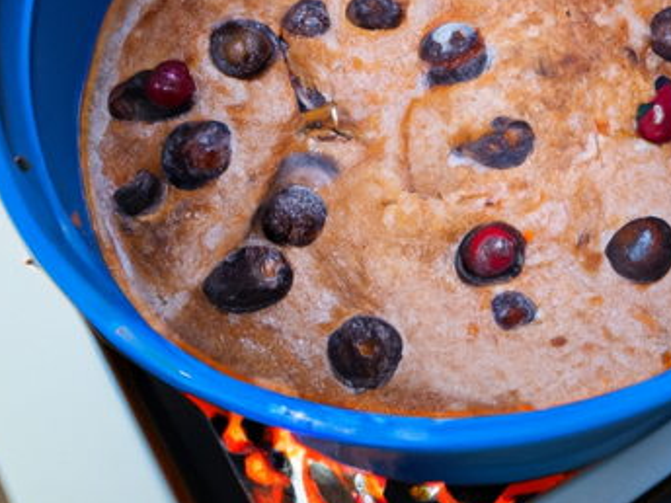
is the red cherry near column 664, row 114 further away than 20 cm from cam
Yes.

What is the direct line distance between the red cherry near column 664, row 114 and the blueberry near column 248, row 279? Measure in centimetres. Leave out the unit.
11.6

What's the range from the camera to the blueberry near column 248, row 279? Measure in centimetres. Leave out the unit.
35.0

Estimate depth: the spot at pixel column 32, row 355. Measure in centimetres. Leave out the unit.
35.2

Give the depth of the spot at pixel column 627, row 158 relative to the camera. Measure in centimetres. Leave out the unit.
37.0

